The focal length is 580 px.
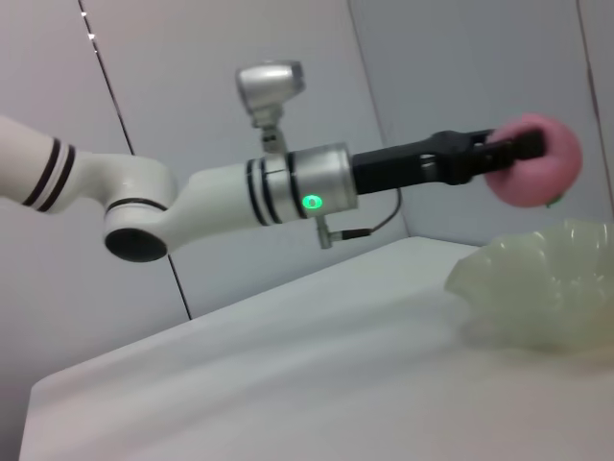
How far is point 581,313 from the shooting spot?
0.45 meters

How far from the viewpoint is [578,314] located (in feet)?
1.48

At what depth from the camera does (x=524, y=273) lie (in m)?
0.57

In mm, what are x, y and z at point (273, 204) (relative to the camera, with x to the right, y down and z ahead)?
(-33, -23, 480)

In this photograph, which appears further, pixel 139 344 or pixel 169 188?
pixel 139 344

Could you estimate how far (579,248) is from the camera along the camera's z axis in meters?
0.57

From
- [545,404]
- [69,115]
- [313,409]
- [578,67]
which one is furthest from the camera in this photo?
[69,115]

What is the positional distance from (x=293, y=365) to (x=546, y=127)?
1.056 feet

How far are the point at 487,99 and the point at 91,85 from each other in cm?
51.4

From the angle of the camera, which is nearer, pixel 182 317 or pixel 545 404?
pixel 545 404

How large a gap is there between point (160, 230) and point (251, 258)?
0.38 metres

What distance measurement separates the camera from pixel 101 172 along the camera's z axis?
536 mm

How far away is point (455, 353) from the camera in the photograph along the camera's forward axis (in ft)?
1.69

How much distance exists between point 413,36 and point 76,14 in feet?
1.47

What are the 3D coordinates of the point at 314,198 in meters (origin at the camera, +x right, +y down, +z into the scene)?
(0.001, -0.028, 0.476)

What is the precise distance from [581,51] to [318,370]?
1.314 ft

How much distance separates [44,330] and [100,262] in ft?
0.37

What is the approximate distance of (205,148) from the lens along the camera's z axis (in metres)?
0.84

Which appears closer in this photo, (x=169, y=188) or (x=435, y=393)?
(x=435, y=393)

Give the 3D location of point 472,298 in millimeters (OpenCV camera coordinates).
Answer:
(149, 62, 545)

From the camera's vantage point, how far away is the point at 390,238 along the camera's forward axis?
968 mm

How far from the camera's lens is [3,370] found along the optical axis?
0.77 meters

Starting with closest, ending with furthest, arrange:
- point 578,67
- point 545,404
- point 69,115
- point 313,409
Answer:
point 545,404
point 313,409
point 578,67
point 69,115
